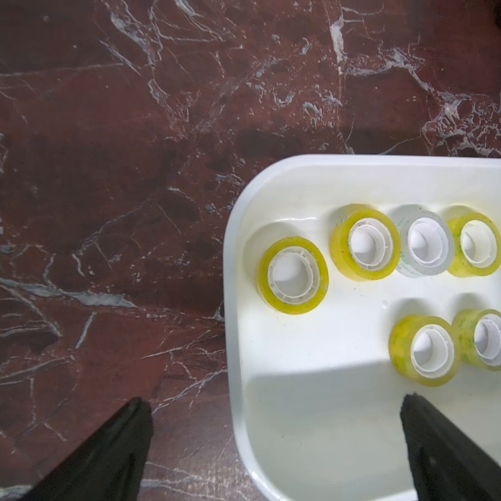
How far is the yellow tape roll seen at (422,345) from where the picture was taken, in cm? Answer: 21.4 centimetres.
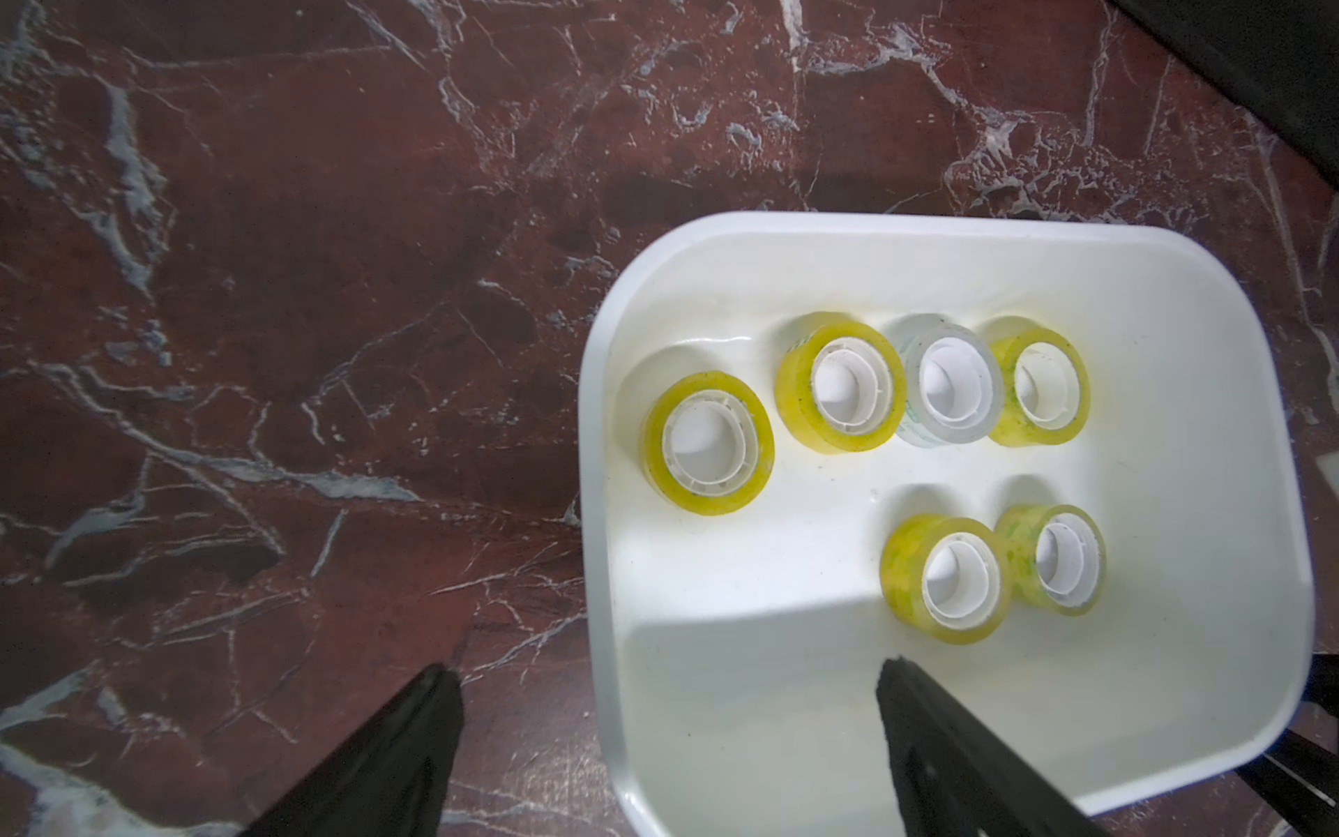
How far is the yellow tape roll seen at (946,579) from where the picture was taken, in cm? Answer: 20.3 centimetres.
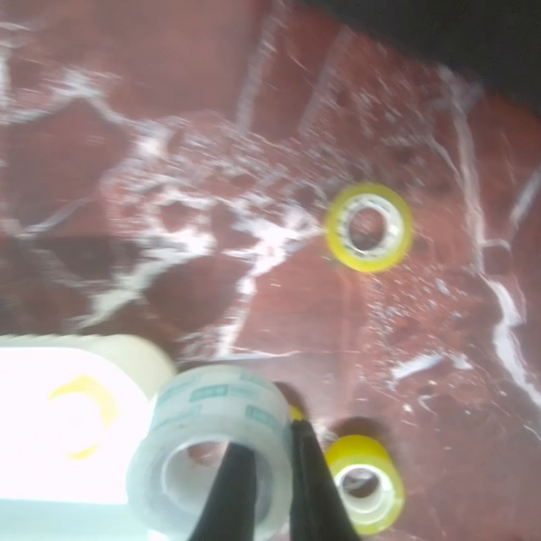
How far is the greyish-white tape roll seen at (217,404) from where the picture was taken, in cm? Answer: 8.5 centimetres.
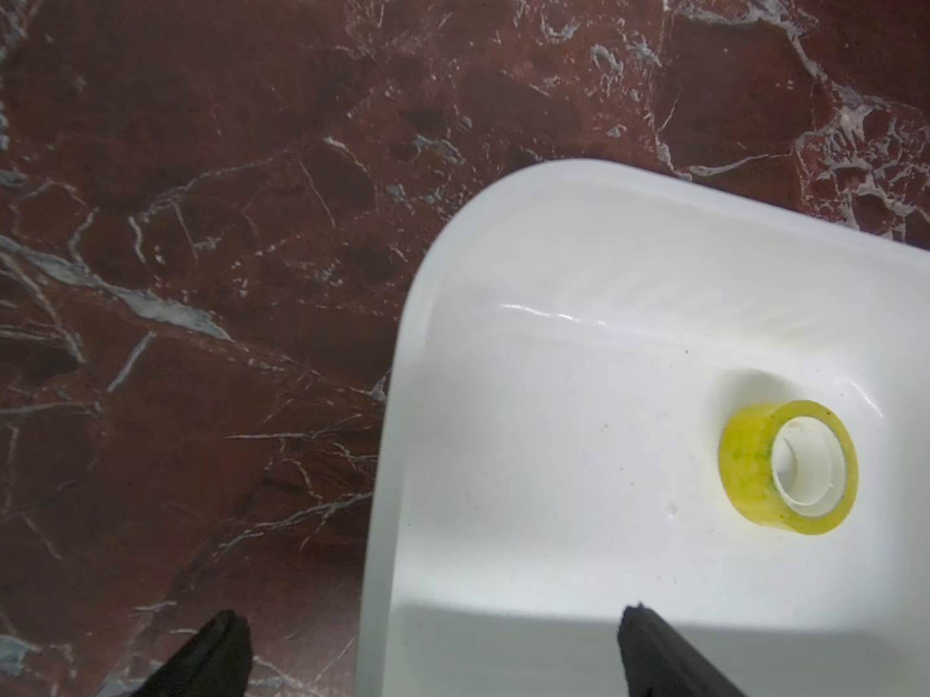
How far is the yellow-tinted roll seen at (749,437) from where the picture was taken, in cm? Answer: 17.0 centimetres.
